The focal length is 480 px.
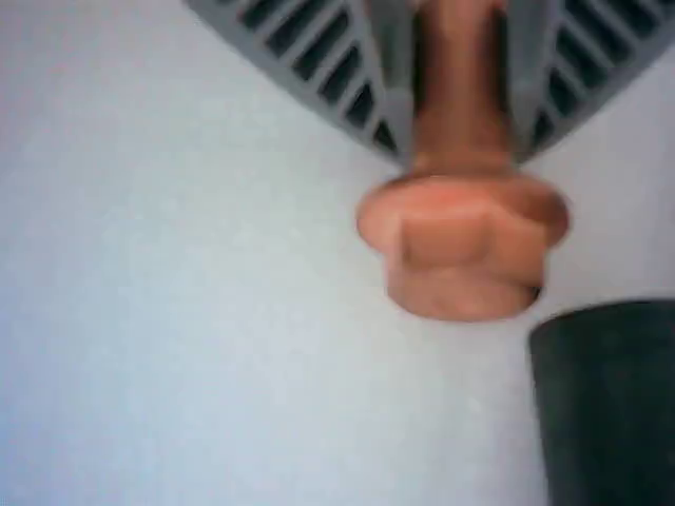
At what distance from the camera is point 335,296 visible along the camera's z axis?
116 millimetres

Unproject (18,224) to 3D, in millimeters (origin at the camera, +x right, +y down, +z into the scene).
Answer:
(-72, -5, 113)

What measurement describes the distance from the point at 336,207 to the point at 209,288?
38 mm

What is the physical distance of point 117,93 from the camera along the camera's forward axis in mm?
99

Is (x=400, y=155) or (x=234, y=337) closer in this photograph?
(x=400, y=155)

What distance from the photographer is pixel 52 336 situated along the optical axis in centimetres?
12.5

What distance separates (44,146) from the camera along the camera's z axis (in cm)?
10.5

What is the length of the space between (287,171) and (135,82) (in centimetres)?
3.5

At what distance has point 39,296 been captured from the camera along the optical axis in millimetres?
120

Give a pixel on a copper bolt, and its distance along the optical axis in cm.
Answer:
(463, 248), 7.1 cm

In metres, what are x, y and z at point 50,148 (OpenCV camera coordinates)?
(-0.060, -0.022, 0.105)

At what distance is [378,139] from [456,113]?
0.52 inches

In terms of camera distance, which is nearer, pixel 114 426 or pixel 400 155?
pixel 400 155

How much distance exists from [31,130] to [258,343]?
0.071 meters

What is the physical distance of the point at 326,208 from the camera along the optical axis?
10.7 cm

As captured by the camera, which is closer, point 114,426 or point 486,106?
point 486,106

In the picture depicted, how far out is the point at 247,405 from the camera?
13.1cm

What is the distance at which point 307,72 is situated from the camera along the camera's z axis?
0.068m
